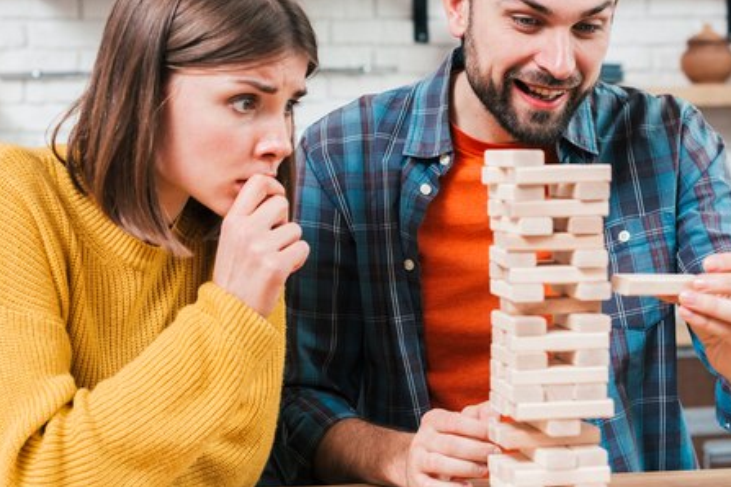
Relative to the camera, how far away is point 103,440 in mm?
1235

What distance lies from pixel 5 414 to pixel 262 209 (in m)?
0.35

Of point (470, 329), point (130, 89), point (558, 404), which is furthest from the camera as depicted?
point (470, 329)

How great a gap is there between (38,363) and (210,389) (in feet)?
0.61

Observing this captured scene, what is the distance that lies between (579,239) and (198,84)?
49 centimetres

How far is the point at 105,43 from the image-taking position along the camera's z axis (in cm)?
145

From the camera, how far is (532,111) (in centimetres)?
178

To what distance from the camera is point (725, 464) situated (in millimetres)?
3479

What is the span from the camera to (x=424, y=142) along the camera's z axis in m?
1.92

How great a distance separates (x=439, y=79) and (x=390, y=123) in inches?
4.3

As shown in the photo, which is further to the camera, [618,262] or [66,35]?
[66,35]

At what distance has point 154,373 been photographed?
1.26 metres

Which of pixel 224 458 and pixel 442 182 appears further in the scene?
pixel 442 182

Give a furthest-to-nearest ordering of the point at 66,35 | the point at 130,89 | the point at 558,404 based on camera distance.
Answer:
the point at 66,35, the point at 130,89, the point at 558,404

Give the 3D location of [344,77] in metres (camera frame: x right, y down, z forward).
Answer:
(-0.07, -0.54, 3.88)

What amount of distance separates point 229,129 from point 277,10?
0.16 meters

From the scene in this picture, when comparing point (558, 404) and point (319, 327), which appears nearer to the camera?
point (558, 404)

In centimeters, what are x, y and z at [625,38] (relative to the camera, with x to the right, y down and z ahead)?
(88, -69, 404)

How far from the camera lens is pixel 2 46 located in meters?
3.70

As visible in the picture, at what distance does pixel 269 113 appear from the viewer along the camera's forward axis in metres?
1.42

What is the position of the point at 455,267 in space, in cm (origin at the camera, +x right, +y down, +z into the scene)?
(14, 4, 188)

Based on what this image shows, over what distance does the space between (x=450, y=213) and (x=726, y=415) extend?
52cm

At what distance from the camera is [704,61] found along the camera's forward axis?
392 cm
